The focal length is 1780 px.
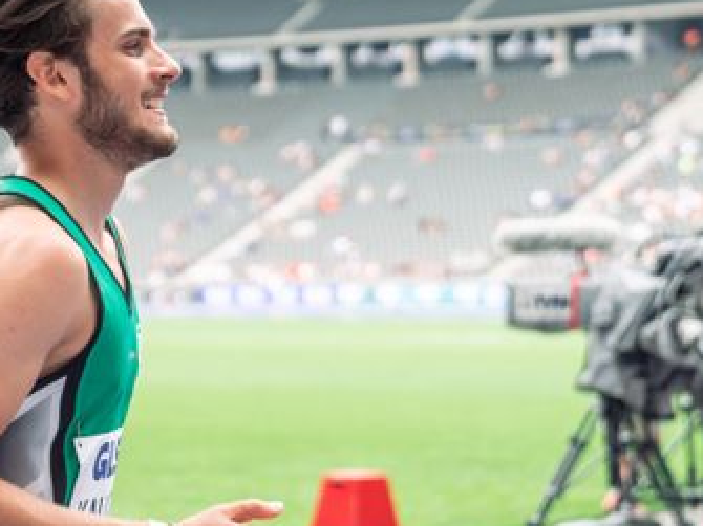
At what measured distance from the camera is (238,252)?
44472mm

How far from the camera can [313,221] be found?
148 ft

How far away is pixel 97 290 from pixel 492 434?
14.2 meters

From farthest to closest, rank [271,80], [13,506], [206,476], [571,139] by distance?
[271,80], [571,139], [206,476], [13,506]

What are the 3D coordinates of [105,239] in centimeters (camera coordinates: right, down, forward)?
(-31, -3, 227)

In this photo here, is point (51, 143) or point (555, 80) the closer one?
point (51, 143)

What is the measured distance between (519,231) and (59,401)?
6057mm

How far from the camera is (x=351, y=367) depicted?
24.5 metres

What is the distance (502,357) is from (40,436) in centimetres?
2465

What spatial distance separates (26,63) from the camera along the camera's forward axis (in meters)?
2.12

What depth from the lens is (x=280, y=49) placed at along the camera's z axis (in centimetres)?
5464

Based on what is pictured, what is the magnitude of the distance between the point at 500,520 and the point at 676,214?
30201 millimetres

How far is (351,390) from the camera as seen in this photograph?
20.7 meters

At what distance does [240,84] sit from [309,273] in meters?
14.1

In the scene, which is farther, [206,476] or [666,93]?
[666,93]

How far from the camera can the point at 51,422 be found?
203 centimetres

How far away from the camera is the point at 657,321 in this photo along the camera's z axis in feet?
24.6

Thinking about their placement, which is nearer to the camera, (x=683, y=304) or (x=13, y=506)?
(x=13, y=506)

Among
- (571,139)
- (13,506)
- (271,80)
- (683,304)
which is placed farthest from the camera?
(271,80)

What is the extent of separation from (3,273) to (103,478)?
33 cm

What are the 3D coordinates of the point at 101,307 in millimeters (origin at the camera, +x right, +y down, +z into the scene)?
(-287, 51, 2039)

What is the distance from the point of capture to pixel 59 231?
204cm

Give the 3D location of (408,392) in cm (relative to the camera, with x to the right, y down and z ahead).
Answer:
(64, 148, 2038)
